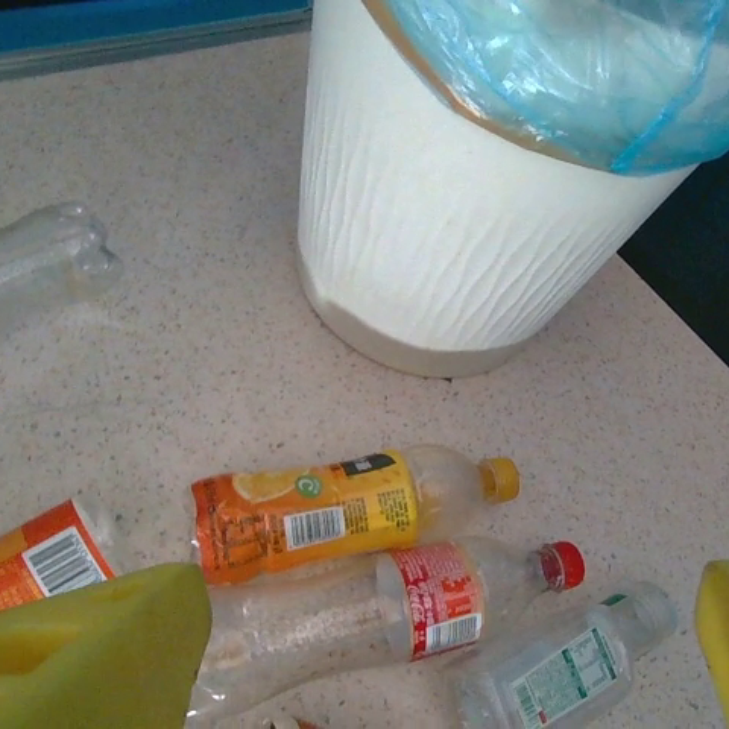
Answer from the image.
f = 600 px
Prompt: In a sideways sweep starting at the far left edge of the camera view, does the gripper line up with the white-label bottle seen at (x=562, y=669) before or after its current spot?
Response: after

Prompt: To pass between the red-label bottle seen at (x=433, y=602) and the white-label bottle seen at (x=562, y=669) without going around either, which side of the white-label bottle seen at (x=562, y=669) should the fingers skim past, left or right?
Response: left

